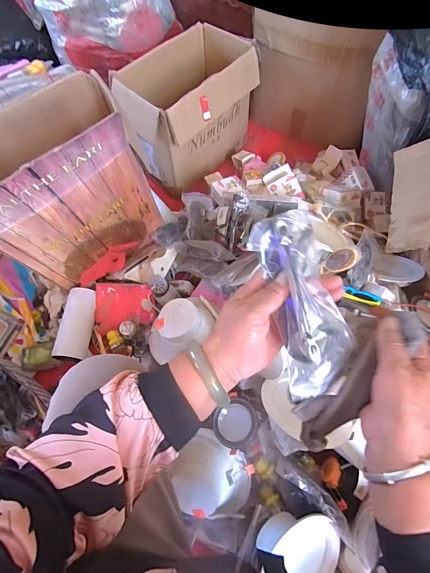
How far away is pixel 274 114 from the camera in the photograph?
1126mm

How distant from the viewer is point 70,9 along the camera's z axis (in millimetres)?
962

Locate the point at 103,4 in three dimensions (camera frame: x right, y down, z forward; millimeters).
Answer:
(-322, -816, 948)

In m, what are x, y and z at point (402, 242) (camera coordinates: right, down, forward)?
(0.369, -0.086, 0.645)

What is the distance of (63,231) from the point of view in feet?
2.082

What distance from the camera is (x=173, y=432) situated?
0.303 m

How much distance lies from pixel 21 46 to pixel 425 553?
1604mm

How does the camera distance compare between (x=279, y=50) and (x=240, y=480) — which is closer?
(x=240, y=480)

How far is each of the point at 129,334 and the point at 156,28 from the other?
3.302ft

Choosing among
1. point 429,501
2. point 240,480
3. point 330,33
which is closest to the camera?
point 429,501

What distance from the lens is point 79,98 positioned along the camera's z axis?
691mm

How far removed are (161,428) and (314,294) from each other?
0.192m

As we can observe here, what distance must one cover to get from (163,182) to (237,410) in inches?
28.32

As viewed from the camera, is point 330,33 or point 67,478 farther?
point 330,33

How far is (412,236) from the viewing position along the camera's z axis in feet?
2.071

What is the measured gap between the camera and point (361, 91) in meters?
0.936

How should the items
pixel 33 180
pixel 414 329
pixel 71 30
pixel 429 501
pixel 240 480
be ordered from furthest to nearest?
pixel 71 30, pixel 240 480, pixel 33 180, pixel 414 329, pixel 429 501

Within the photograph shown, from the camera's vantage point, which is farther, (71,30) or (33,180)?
(71,30)

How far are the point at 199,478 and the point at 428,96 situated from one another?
0.911m

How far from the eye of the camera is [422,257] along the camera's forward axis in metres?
0.761

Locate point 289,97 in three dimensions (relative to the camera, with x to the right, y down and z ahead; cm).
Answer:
(23.9, -60.9, 105.4)

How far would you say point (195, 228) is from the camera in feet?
2.957

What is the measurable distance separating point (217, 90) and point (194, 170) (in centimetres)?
24.6
